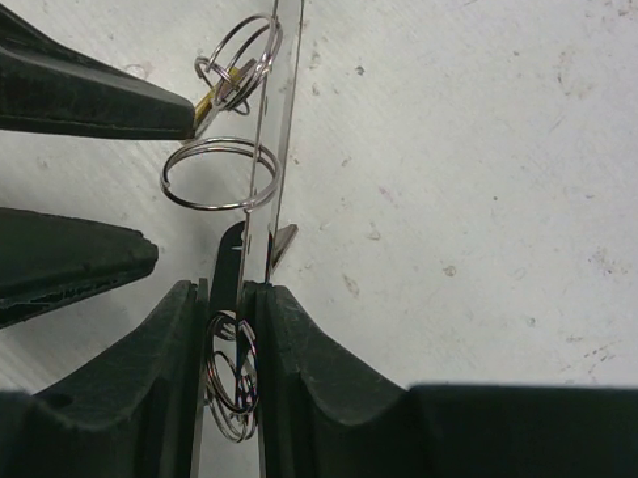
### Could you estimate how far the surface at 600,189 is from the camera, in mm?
Maybe 277 mm.

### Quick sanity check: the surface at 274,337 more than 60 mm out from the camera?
yep

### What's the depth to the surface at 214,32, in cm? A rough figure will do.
About 23 cm from the camera.

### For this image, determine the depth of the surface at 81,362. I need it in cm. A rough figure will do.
Approximately 21 cm.

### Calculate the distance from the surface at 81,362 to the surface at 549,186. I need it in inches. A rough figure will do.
8 in

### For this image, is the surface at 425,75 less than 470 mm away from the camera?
yep

